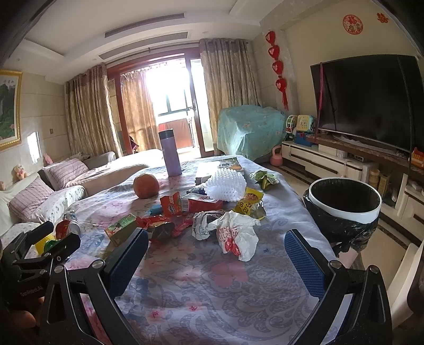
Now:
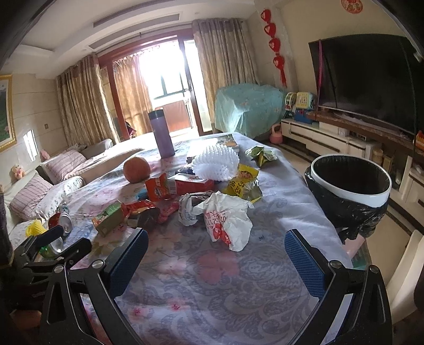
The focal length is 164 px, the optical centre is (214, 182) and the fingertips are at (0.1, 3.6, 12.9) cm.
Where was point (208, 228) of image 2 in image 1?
[221, 242]
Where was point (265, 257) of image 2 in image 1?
[270, 265]
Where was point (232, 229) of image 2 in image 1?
[242, 242]
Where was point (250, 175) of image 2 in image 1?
[256, 197]
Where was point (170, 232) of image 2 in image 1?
[183, 245]
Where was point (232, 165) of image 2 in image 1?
[241, 188]
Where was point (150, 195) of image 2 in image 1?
[165, 211]
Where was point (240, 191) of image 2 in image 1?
[247, 211]
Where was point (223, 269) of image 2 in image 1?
[234, 276]
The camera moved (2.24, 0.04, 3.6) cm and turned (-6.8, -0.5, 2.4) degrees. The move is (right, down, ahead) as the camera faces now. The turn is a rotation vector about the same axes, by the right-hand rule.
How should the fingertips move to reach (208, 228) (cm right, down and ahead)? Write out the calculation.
Same point in image 1: (221, 242)
Lens distortion: small
Corrected for the turn = (221, 242) rotated by (6.8, 0.5, -2.4) degrees = (224, 220)
Disparity in x = 224 - 208 = 16 px
Pixels from centre = 224 - 214 = 10 px
Depth = (focal length * move right - pixels from centre * move ahead) / disparity = (164 * 2.24 - 10 * 3.6) / 16 = (367.36 - 36) / 16 = 331.36 / 16 = 20.7 cm
Right of the camera: about -0.8 cm
Down from the camera: about 6.0 cm
Offset = (right, down, depth) - fingertips = (-0.8, 6.0, 20.7) - (0.1, 3.6, 12.9) = (-0.9, 2.4, 7.8) cm
Between the fingers? no
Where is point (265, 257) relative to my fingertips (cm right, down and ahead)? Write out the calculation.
Same point in image 1: (270, 265)
Lens distortion: too large to triangulate
Depth: about 17.0 cm
Right of the camera: about 5.9 cm
Down from the camera: about 8.6 cm
Offset = (right, down, depth) - fingertips = (5.9, 8.6, 17.0) - (0.1, 3.6, 12.9) = (5.8, 5.0, 4.1) cm
Between the fingers? no
